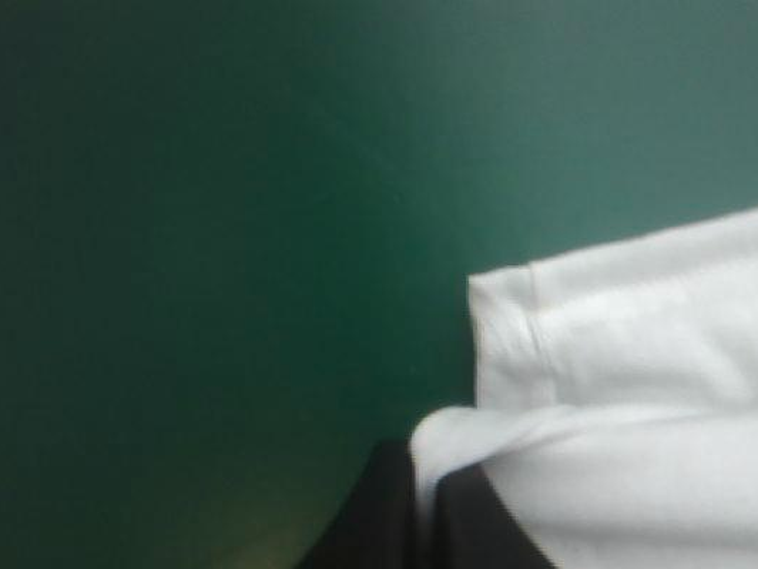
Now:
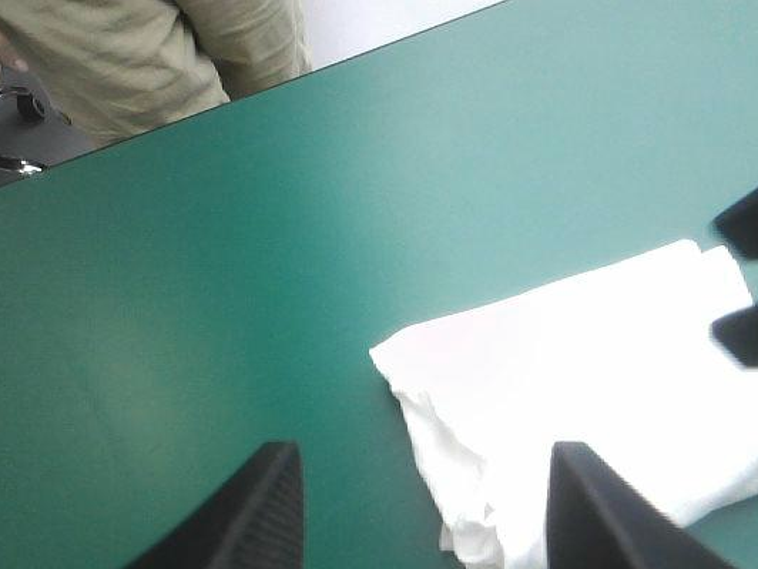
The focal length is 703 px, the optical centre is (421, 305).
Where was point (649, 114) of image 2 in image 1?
out of view
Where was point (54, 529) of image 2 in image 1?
out of view
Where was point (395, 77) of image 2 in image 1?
out of view
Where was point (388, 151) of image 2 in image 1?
out of view
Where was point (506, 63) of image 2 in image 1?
out of view
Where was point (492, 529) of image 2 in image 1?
out of view
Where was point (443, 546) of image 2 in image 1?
out of view
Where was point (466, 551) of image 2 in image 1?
out of view
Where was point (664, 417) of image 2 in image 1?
out of view
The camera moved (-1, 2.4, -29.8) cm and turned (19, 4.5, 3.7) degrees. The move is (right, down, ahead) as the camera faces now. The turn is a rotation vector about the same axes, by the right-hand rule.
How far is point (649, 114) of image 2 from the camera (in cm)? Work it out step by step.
In image 1: out of view, so can't triangulate
Depth by eye ≈ 52.6 cm
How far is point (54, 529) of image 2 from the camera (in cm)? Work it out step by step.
In image 1: out of view, so can't triangulate
Depth by eye ≈ 45.0 cm
